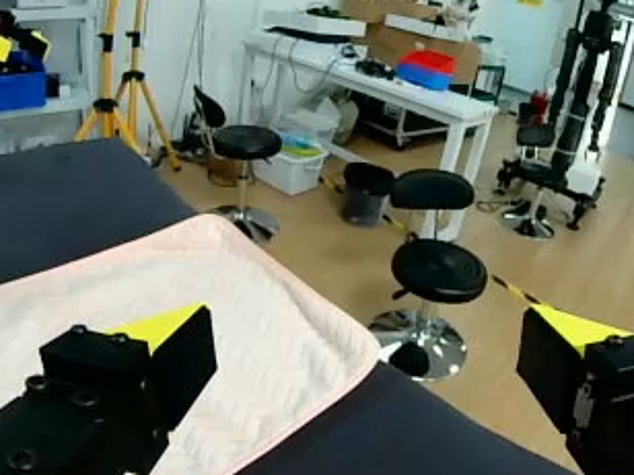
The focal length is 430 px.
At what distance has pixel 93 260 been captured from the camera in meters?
0.498

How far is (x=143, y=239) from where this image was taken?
21.64 inches

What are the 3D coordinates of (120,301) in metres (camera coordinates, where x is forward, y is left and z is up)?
(0.473, 0.232, -0.081)

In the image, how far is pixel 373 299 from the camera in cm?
161.8

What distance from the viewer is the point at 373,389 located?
423mm

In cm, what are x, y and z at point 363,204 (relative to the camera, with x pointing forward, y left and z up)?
(194.4, -20.8, 14.8)

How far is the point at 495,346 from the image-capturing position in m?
1.459

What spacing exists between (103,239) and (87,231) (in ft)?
0.120

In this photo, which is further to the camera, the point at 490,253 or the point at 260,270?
the point at 490,253

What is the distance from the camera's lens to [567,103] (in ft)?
6.975

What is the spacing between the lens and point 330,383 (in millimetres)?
413

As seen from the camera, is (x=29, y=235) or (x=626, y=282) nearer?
(x=29, y=235)

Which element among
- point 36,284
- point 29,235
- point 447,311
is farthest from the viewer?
point 447,311

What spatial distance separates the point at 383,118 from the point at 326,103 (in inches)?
21.60

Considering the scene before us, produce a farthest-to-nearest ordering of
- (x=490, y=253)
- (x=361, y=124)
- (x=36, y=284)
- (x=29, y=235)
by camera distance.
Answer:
(x=361, y=124) → (x=490, y=253) → (x=29, y=235) → (x=36, y=284)

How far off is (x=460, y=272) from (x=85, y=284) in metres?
1.064

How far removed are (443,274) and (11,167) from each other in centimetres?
114.4

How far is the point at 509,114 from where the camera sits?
12.777ft

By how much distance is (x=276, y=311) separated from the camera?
0.508 m

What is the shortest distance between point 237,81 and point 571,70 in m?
1.957

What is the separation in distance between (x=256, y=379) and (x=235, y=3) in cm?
226.2

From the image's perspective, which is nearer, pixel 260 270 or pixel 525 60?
pixel 260 270

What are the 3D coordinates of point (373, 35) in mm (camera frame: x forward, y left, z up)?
(2466, -335, 1245)
